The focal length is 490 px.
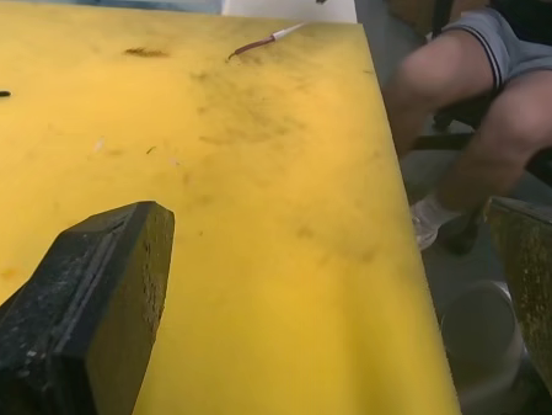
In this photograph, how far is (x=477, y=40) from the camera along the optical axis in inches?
34.74

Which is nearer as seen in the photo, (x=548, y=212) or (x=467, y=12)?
(x=548, y=212)

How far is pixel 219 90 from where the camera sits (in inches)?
11.46

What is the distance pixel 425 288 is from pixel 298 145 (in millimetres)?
101

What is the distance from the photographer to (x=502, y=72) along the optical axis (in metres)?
0.90

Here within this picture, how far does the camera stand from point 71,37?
1.087ft

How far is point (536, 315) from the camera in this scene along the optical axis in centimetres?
8.4

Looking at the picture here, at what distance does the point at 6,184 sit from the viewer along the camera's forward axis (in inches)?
8.64

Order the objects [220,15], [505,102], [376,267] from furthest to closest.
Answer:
1. [505,102]
2. [220,15]
3. [376,267]

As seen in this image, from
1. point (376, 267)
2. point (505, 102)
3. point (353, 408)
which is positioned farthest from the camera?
point (505, 102)

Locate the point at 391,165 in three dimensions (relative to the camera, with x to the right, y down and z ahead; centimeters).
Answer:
(6.0, -2.2, 24.9)

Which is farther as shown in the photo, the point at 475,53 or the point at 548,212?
the point at 475,53

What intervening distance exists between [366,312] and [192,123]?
0.14 m

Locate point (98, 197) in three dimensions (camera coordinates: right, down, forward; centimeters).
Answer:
(-7.9, -0.5, 21.7)

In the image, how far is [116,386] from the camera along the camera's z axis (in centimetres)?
6.9

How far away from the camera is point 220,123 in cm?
26.5

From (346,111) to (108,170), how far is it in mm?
137

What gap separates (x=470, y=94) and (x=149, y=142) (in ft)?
2.66

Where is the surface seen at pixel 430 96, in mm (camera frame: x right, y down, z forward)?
(293, -210, 895)

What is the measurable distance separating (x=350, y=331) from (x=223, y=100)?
16.2 cm

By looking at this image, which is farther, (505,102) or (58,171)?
(505,102)

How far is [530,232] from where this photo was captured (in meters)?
0.09

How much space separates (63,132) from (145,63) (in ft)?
0.28
